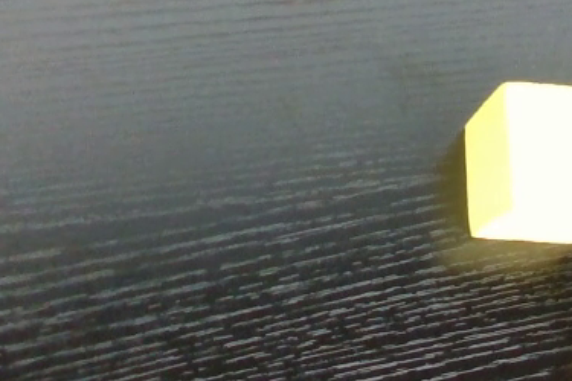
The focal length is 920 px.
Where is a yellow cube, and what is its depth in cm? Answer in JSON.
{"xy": [549, 148], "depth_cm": 25.4}
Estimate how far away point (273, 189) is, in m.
0.273
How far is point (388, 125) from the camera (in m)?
0.288
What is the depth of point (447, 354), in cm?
26.3
